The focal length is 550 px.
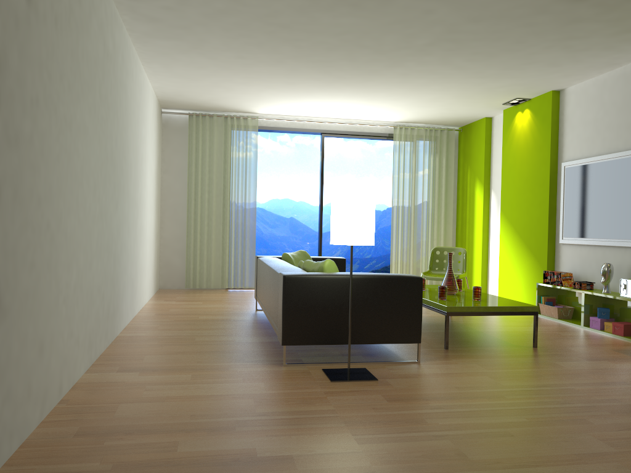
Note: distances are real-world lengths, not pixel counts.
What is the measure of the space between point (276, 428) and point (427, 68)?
428cm

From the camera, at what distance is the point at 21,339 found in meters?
2.29

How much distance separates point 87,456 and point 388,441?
1.27m

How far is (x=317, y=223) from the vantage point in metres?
14.8

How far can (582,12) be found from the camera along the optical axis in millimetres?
4155

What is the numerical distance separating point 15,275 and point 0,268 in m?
0.16

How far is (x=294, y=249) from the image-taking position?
14.7 m

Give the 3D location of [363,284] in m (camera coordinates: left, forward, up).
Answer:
(-0.33, 3.81, -0.34)

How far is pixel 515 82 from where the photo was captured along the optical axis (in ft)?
20.1

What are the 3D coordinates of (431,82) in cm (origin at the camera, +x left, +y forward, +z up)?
(-132, 621, 175)

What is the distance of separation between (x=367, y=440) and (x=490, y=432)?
605 mm

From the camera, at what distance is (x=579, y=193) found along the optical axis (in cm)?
601

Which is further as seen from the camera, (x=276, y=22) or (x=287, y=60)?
(x=287, y=60)

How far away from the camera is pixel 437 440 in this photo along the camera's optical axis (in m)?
2.47

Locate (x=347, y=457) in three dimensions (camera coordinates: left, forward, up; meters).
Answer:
(-0.13, 2.27, -0.92)

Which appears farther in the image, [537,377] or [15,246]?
[537,377]

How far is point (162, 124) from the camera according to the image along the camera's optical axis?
802 centimetres

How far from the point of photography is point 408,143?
338 inches

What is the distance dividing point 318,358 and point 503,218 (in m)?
4.42

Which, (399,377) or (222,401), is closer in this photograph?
(222,401)

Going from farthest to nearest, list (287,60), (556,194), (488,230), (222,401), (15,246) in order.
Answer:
(488,230) > (556,194) > (287,60) > (222,401) > (15,246)

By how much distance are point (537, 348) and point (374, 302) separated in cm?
163

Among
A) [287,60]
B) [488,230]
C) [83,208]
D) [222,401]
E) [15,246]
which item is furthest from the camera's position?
[488,230]
